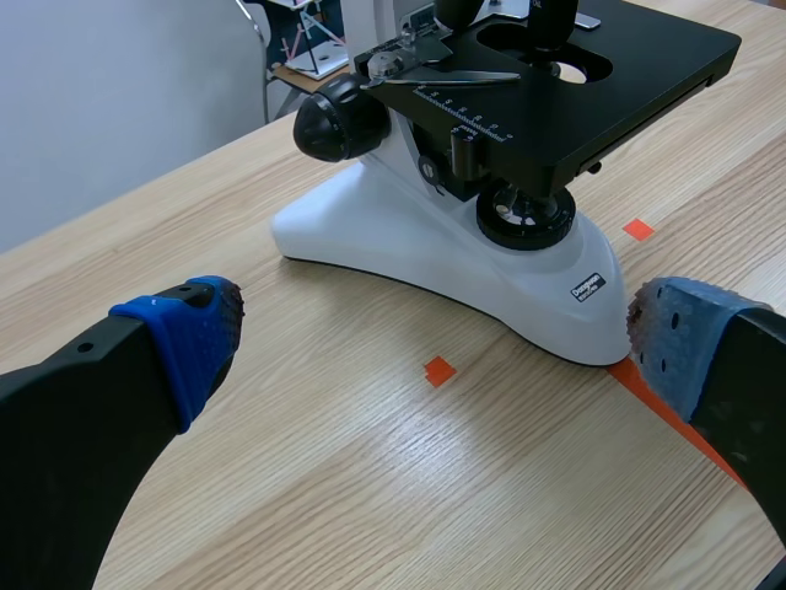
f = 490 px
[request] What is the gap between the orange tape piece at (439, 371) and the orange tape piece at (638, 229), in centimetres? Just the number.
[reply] 20
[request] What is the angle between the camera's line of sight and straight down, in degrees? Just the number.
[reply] 39
